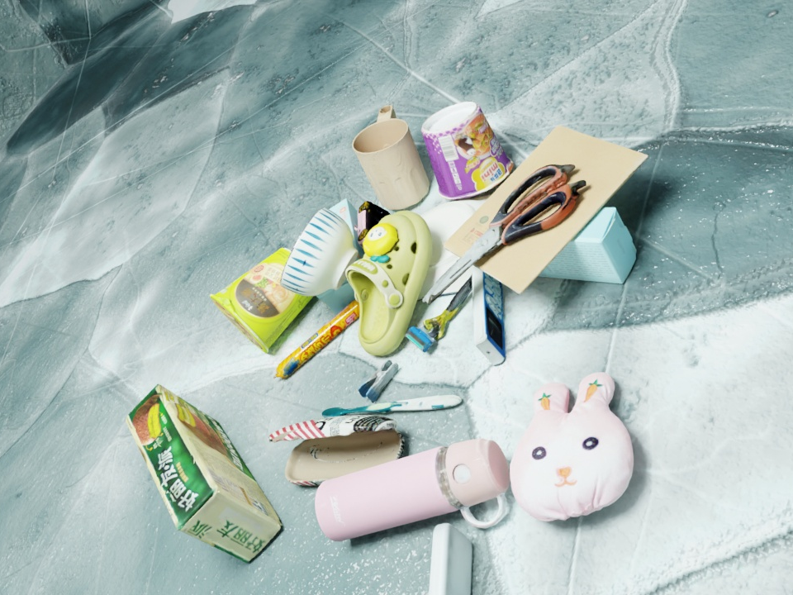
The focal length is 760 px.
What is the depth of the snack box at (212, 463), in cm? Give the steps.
Edge pixels: (145, 395), (251, 561)
Physical size ≈ 23.7 cm
Apparent size = √((251 − 145)² + (561 − 395)²) = 197 px
Distance from the camera = focal length × physical size ÷ apparent size = 760 × 23.7 ÷ 197 = 91.4 cm
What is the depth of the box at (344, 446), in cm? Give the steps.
Edge pixels: (285, 475), (402, 436)
Physical size ≈ 14.0 cm
Apparent size = √((402 − 285)² + (475 − 436)²) = 123 px
Distance from the camera = focal length × physical size ÷ apparent size = 760 × 14.0 ÷ 123 = 86.5 cm
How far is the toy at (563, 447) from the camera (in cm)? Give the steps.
Edge pixels: (587, 376), (586, 515)
Physical size ≈ 13.3 cm
Apparent size = √((587 − 586)² + (515 − 376)²) = 139 px
Distance from the camera = focal length × physical size ÷ apparent size = 760 × 13.3 ÷ 139 = 72.7 cm
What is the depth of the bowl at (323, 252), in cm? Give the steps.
Edge pixels: (343, 217), (303, 295)
Physical size ≈ 11.2 cm
Apparent size = √((343 − 303)² + (295 − 217)²) = 88 px
Distance from the camera = focal length × physical size ÷ apparent size = 760 × 11.2 ÷ 88 = 96.7 cm
